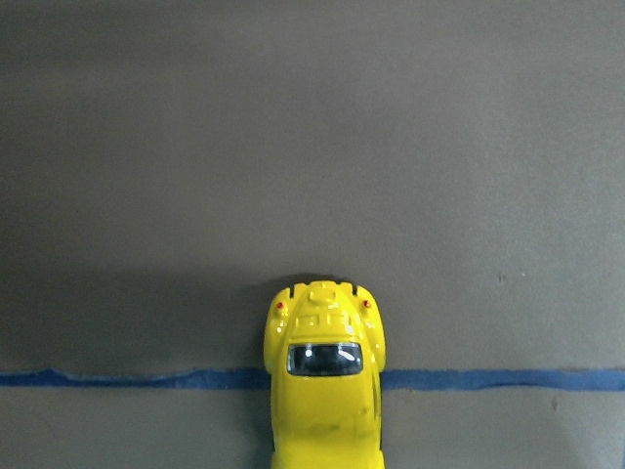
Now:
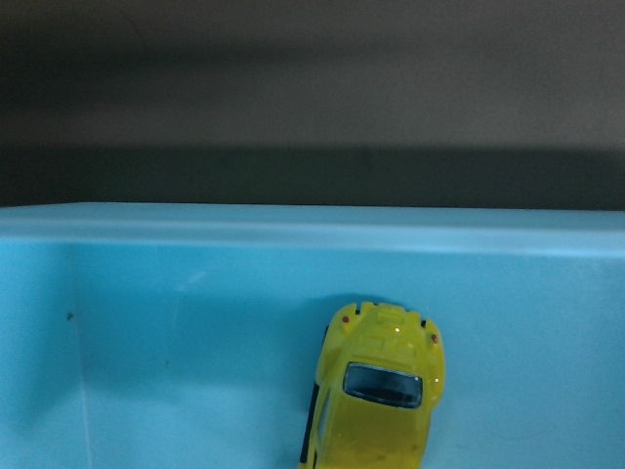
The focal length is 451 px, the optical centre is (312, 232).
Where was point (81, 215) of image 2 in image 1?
out of view
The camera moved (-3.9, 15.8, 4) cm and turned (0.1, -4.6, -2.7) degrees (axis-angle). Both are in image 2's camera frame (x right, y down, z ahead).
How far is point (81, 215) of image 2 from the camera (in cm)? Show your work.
Same point in image 1: out of view, so can't triangulate
Depth by eye ≈ 17.1 cm
